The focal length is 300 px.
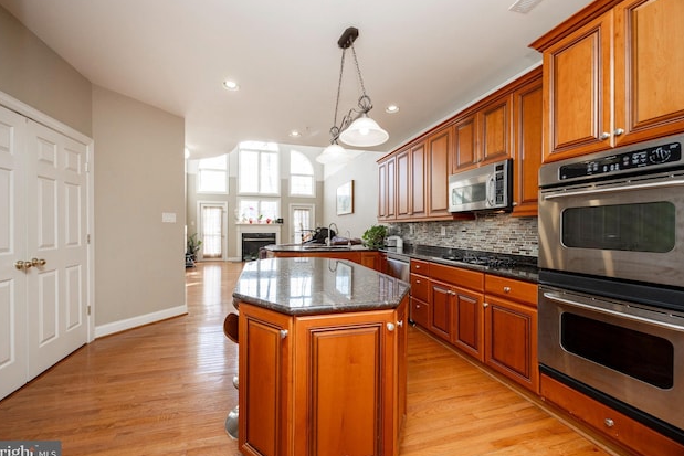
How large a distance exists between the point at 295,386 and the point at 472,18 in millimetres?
2412

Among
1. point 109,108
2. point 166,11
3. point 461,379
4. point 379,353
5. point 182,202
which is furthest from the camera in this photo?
point 182,202

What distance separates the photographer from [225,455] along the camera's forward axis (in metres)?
1.50

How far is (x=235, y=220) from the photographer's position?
1023cm

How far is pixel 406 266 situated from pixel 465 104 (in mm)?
1908

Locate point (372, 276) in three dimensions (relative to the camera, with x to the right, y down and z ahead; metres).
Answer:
(0.19, 0.30, 1.87)

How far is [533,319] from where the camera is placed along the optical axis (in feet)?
6.28

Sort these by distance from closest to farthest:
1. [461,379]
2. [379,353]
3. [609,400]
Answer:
[379,353] < [609,400] < [461,379]

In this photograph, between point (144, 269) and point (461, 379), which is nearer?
point (461, 379)

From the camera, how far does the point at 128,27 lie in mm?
2096

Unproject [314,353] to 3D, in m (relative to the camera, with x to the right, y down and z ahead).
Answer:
(-0.11, 0.50, 1.19)

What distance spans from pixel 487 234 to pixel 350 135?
5.94ft

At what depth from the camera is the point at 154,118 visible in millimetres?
3534

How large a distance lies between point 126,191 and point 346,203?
506 cm

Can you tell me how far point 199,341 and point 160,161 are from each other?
2198 millimetres

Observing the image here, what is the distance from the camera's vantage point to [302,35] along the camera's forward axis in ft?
7.14

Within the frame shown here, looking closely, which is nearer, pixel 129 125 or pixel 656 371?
pixel 656 371

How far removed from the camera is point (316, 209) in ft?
36.1

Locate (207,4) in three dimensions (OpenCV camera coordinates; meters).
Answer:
(-0.85, -1.40, 1.88)

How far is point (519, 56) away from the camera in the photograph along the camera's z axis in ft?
8.05

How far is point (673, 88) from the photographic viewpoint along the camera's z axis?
4.24ft

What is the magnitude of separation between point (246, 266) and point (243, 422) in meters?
1.13
